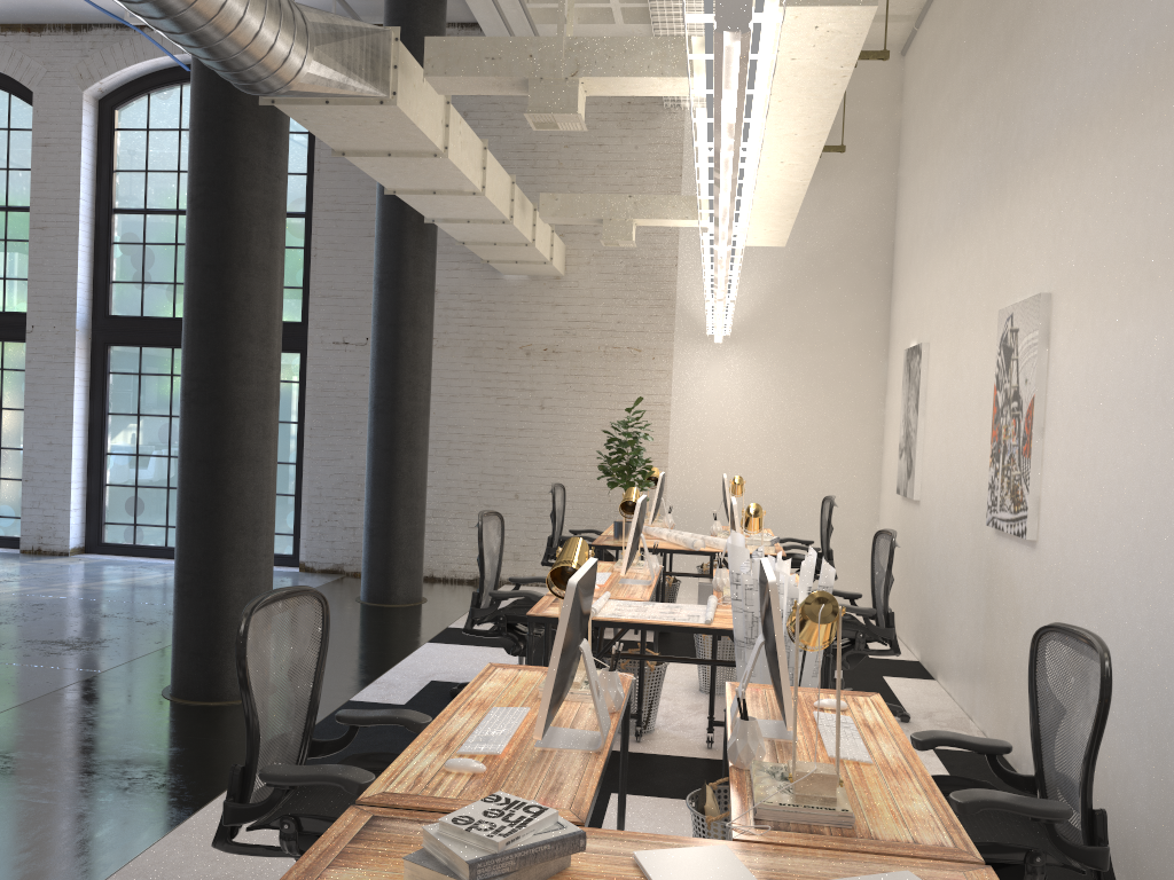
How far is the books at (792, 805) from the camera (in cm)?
244.0
